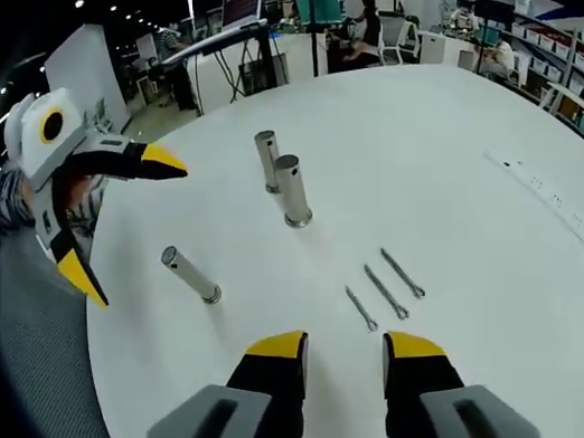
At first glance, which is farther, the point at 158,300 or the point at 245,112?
the point at 245,112

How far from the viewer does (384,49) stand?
1729 mm

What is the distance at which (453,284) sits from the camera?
0.15m

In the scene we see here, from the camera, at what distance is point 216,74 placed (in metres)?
1.57

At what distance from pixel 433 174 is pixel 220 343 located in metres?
0.27

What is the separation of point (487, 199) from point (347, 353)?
21.7 centimetres

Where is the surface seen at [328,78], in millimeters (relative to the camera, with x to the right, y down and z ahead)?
(75, -346, 502)

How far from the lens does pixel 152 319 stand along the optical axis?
0.18 metres

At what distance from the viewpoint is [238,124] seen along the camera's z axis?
15.33 inches

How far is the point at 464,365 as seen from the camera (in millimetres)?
105

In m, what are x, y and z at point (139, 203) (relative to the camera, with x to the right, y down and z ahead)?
(-0.229, -0.024, 0.297)

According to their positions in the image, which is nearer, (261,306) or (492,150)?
(261,306)

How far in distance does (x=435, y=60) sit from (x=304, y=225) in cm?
335.8

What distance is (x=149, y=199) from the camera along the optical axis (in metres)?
0.30

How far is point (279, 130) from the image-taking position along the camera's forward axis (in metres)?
0.34

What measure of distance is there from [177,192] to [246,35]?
49.6 cm

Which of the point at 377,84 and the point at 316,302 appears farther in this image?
the point at 377,84

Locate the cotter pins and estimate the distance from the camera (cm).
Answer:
[379, 287], 16.1 cm
